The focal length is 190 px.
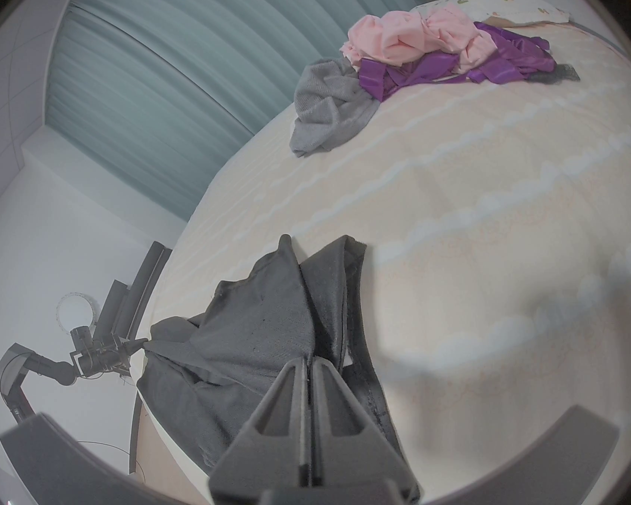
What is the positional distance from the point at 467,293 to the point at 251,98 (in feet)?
5.445

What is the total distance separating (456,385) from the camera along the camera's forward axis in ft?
0.231

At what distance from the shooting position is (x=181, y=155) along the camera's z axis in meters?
1.545

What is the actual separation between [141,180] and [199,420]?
269.3 cm

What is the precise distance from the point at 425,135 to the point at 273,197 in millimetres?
234

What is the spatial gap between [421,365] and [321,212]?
0.167 metres

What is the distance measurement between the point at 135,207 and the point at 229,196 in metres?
2.299

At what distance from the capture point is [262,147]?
0.621 metres

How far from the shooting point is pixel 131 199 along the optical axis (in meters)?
1.712

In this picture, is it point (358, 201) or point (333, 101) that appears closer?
point (358, 201)

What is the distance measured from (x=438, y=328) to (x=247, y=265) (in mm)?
228

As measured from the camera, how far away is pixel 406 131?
0.193 metres

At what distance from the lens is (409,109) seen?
0.212 m

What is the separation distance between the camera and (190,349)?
7.93 inches

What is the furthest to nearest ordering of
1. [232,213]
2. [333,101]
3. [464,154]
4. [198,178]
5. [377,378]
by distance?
1. [198,178]
2. [232,213]
3. [333,101]
4. [464,154]
5. [377,378]

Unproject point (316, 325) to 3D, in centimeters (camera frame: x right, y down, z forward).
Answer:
(0.1, 4.6, 11.8)

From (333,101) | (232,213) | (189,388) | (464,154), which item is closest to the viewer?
(464,154)

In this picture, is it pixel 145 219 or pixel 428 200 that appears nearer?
pixel 428 200

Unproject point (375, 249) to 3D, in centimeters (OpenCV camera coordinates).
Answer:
(4.5, -0.2, 14.3)

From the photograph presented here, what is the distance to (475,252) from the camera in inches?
3.80

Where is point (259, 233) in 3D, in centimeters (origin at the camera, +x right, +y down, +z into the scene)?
(-8.3, -2.9, 27.8)

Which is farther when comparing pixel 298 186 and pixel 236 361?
pixel 298 186

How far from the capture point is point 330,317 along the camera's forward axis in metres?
0.114
